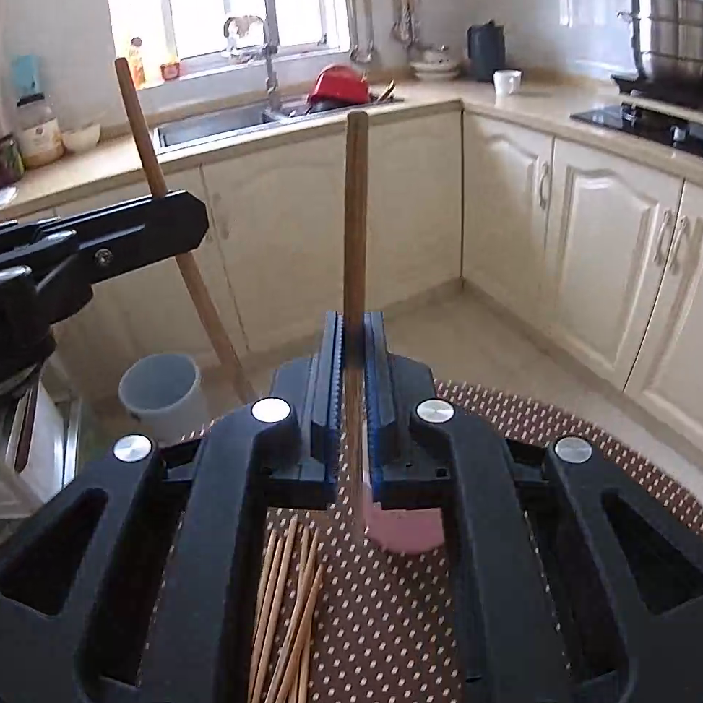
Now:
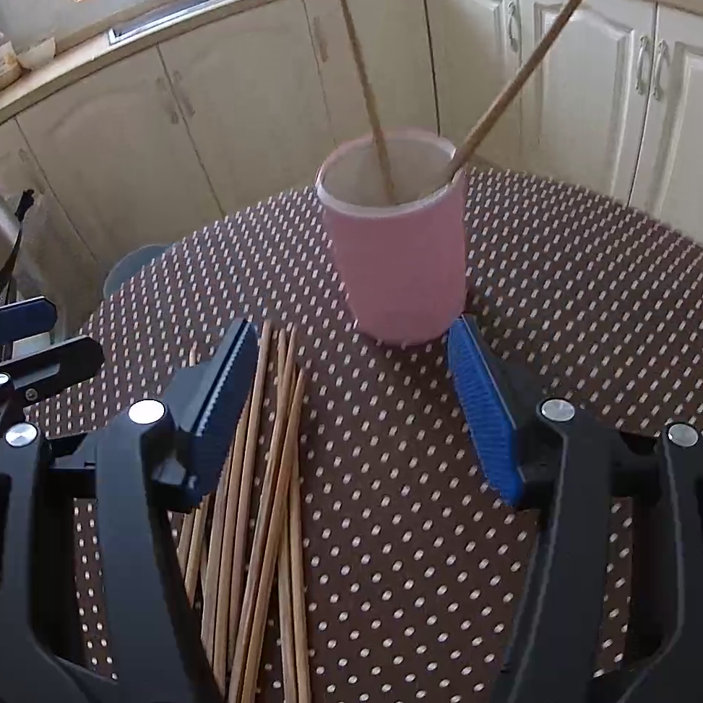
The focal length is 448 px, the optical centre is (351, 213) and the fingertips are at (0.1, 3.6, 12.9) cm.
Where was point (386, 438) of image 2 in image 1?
[386, 632]
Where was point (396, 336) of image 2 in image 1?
[398, 544]
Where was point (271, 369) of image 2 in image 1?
[294, 557]
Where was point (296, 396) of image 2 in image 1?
[315, 583]
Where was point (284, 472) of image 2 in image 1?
[301, 639]
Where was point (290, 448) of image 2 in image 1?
[307, 623]
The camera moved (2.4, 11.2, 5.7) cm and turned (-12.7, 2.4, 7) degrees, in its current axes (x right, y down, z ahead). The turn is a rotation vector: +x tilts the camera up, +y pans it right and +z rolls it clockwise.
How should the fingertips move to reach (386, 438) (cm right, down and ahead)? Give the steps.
Match in image 1: (386, 632)
Lens distortion: too large to triangulate
Depth by eye ≈ 22.7 cm
Right of the camera ≈ 2.0 cm
Down from the camera ≈ 12.6 cm
Offset = (right, down, depth) − fingertips = (2.0, 12.6, 22.7) − (0.1, 3.6, 12.9) = (1.9, 9.0, 9.8) cm
Would closing now pinch that exact spot? no
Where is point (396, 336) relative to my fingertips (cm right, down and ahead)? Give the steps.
Match in image 1: (398, 544)
Lens distortion: too large to triangulate
Depth by eye ≈ 27.1 cm
Right of the camera ≈ 2.8 cm
Down from the camera ≈ 7.7 cm
Offset = (right, down, depth) − fingertips = (2.8, 7.7, 27.1) − (0.1, 3.6, 12.9) = (2.7, 4.1, 14.2) cm
Would closing now pinch that exact spot? no
